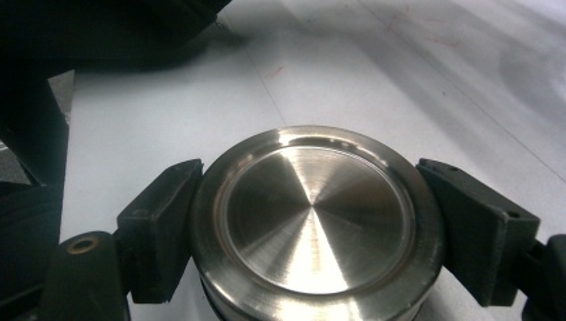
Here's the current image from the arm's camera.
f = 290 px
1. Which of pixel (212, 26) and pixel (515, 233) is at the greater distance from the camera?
pixel (212, 26)
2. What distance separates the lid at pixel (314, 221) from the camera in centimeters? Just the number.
7.4
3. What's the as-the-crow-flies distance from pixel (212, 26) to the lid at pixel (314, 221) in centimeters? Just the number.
17.7
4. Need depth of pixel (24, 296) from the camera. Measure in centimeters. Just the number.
10.2
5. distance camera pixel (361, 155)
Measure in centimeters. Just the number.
8.5
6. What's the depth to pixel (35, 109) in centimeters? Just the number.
29.5
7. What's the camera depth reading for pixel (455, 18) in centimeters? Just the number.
18.9
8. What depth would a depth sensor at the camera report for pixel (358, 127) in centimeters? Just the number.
14.2
